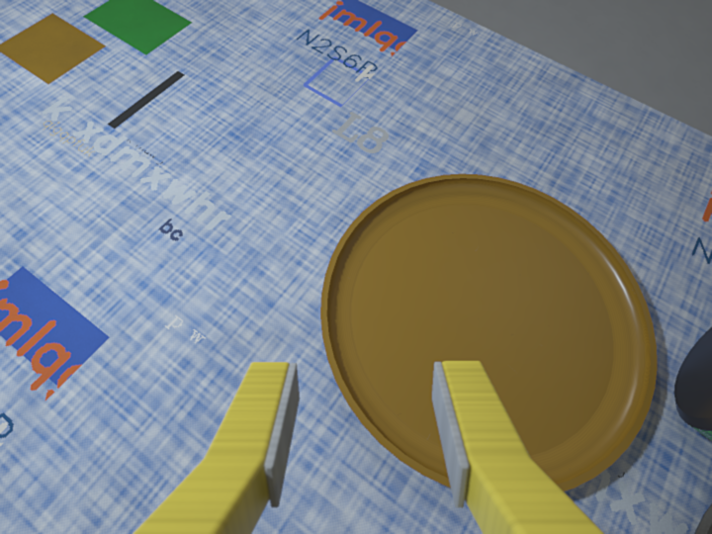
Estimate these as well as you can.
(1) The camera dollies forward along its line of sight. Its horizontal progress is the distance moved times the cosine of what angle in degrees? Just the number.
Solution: 64
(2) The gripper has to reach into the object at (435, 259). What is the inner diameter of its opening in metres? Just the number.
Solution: 0.191
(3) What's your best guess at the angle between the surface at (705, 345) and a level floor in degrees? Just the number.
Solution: 90
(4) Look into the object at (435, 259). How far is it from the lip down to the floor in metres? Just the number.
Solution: 0.011
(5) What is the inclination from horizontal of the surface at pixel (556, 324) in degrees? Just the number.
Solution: 0
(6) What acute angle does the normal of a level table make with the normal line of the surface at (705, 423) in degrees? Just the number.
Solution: 84
